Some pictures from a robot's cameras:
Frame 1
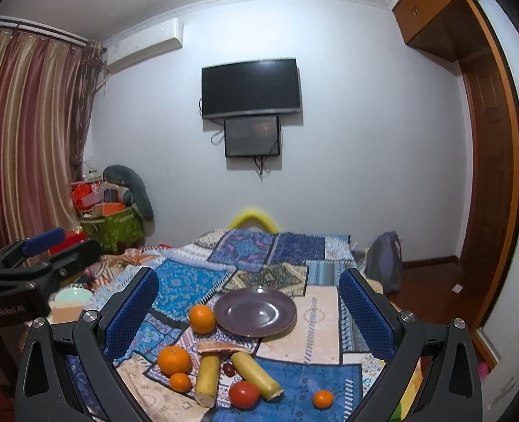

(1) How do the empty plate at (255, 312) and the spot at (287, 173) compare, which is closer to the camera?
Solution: The empty plate at (255, 312) is in front.
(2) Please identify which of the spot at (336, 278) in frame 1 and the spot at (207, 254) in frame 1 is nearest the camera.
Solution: I'd say the spot at (336, 278) in frame 1.
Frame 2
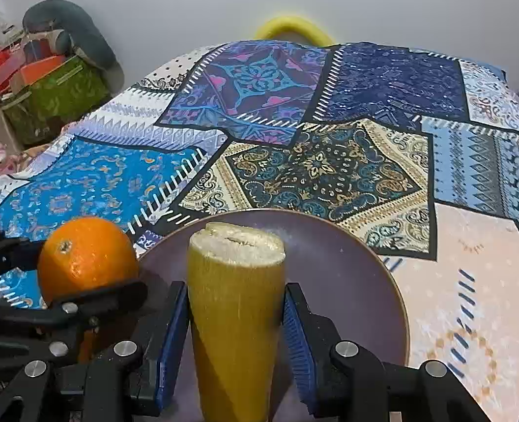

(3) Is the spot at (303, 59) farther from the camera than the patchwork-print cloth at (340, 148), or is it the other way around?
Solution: Looks like the spot at (303, 59).
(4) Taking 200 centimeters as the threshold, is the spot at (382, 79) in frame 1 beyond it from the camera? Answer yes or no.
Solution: no
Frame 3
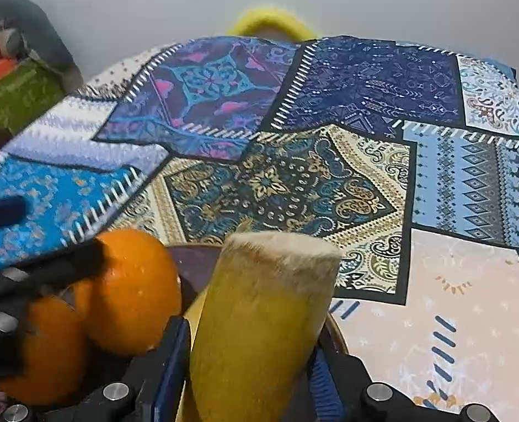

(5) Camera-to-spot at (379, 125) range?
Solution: Its depth is about 31.7 centimeters.
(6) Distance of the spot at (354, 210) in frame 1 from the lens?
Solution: It's about 154.6 centimeters away.
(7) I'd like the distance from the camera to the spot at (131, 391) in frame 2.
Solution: 6.3 centimeters from the camera.
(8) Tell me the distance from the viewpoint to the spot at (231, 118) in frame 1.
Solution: It's 144.8 centimeters away.
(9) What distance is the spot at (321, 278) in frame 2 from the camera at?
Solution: It's about 19.8 centimeters away.
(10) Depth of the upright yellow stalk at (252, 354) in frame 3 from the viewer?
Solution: It's about 8.6 centimeters away.
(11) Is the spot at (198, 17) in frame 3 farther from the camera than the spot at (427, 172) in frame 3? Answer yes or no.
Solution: yes
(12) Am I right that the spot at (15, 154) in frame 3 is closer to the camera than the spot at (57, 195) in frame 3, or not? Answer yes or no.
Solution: no
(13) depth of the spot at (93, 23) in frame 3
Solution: Roughly 115.6 centimeters from the viewpoint.
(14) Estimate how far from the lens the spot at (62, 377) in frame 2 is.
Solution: It's 6.1 centimeters away.
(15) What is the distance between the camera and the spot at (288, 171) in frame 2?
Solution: 30.5 centimeters from the camera.
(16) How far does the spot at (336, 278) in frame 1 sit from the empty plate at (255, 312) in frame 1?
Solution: Just about 29.6 centimeters.
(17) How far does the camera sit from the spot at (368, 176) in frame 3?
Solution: It's 27.7 centimeters away.
